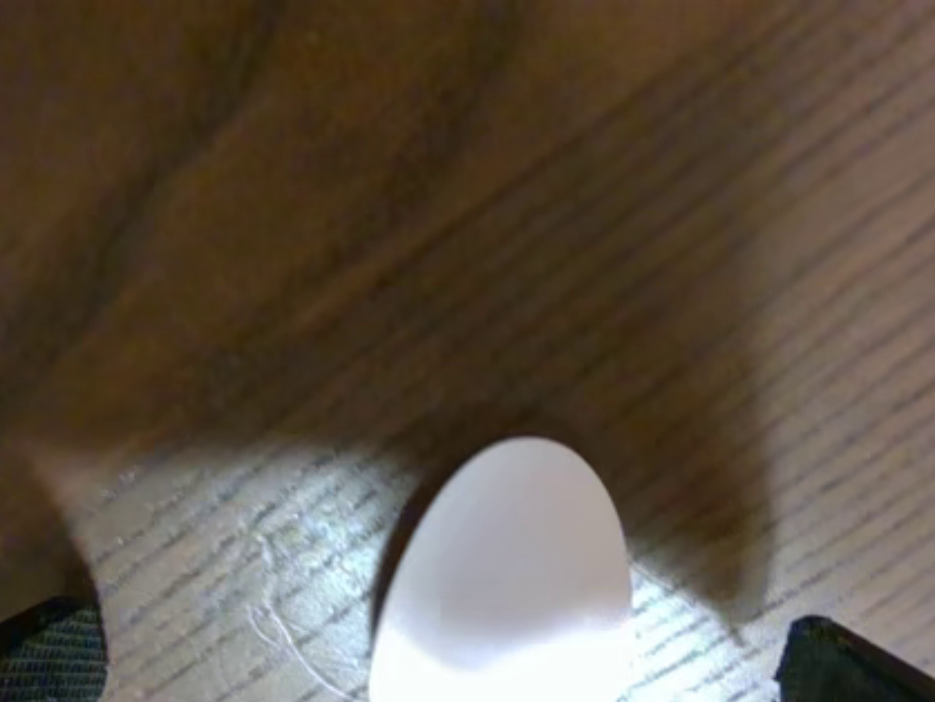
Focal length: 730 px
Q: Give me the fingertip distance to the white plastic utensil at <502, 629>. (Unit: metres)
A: 0.010 m
